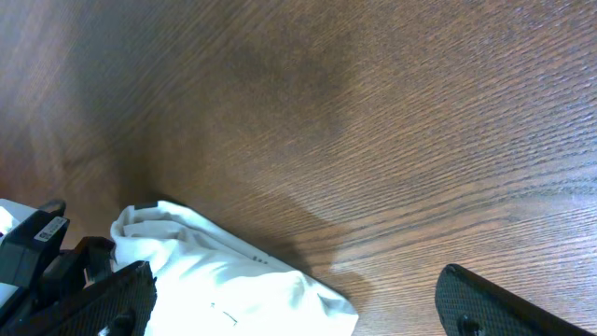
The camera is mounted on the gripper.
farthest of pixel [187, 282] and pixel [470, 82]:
pixel [187, 282]
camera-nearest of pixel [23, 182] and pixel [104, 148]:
pixel [104, 148]
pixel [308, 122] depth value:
200 mm
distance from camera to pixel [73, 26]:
281 mm
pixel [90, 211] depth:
363 mm
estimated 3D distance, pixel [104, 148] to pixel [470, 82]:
330 mm
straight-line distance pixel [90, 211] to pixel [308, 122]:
316 mm
